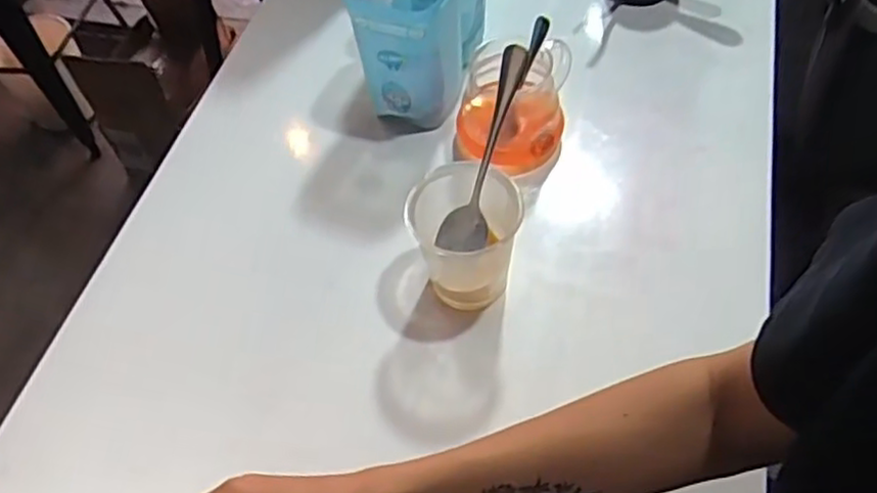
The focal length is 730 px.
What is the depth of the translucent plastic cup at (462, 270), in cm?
60.0
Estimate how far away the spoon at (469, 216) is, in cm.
58.2
